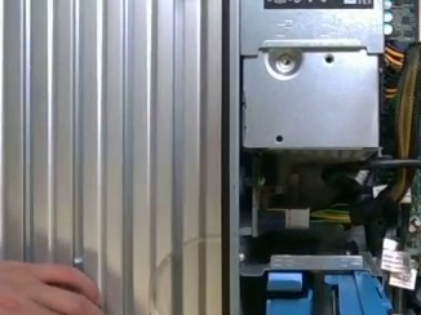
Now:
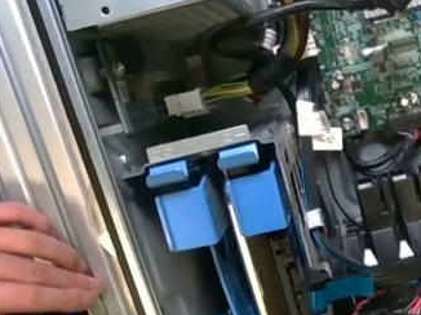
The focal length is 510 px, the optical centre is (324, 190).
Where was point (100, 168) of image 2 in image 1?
[233, 263]
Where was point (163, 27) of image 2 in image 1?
[304, 156]
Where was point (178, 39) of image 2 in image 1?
[299, 162]
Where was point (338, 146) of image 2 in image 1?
[411, 286]
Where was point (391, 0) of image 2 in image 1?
out of view
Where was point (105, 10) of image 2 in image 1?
[279, 139]
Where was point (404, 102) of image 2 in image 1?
out of view
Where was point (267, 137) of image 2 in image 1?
[373, 270]
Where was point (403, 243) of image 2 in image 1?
out of view
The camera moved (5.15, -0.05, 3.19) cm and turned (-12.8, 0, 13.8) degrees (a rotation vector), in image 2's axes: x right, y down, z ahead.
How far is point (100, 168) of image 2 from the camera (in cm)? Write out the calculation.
Same point in image 1: (233, 263)
Lens distortion: small
With the camera's turn undone = (233, 263) rotated by (12.8, 0, -13.8) degrees = (240, 169)
Disparity in x = 240 - 100 = 140 px
Pixels from centre = 240 - 324 = -84 px
Depth = (focal length * move right - pixels from centre * move ahead) / disparity = (510 * 5.15 - (-84) * 3.19) / 140 = (2626.5 - (-267.96)) / 140 = 2894.46 / 140 = 20.7 cm
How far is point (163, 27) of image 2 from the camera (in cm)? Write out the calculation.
Same point in image 1: (304, 156)
Lens distortion: small
With the camera's turn undone = (304, 156) rotated by (12.8, 0, -13.8) degrees = (281, 45)
Disparity in x = 281 - 163 = 118 px
Pixels from centre = 281 - 324 = -43 px
Depth = (focal length * move right - pixels from centre * move ahead) / disparity = (510 * 5.15 - (-43) * 3.19) / 118 = (2626.5 - (-137.17)) / 118 = 2763.67 / 118 = 23.4 cm
